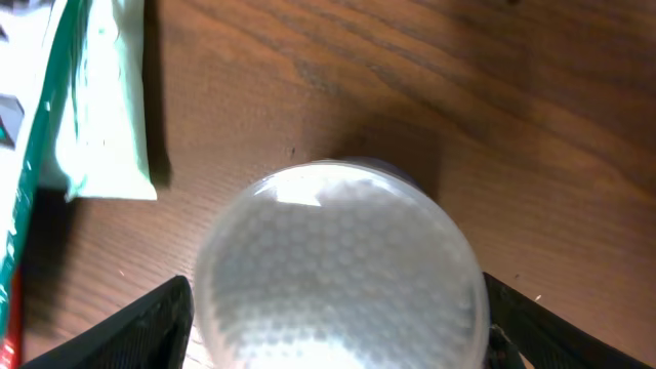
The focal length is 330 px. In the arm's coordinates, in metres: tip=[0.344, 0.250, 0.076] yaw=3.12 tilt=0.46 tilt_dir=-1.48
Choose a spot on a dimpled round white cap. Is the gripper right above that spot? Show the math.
Dimpled round white cap: at (338, 281)
Where the gripper would land: (324, 303)
Offset right in the image ≈ 0.004 m
Offset up in the image ≈ 0.007 m
Image right, in the arm's axes = (cos(yaw), sin(yaw)) = (cos(3.12), sin(3.12)) = (-1.000, 0.022)
Image up, in the arm's axes = (-sin(yaw), cos(yaw)) = (-0.022, -1.000)
Move = offset right × image right + offset up × image up = 0.004 × (-1.000, 0.022) + 0.007 × (-0.022, -1.000) = (-0.004, -0.007) m
Target = tip + move = (0.344, 0.250) + (-0.004, -0.007) = (0.340, 0.243) m
Distance to move = √((-0.004)² + (-0.007)²) = 0.008 m
Lined up (within 0.02 m)? 0.008 < 0.02, so yes
